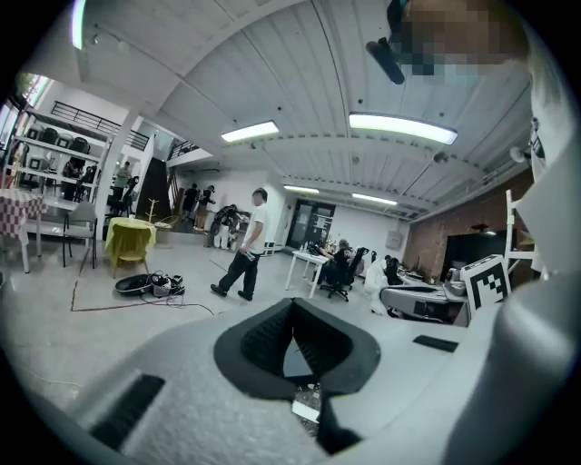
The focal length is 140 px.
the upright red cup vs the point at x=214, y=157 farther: No upright red cup in this image.
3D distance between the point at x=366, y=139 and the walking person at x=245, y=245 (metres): 2.51
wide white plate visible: 0.
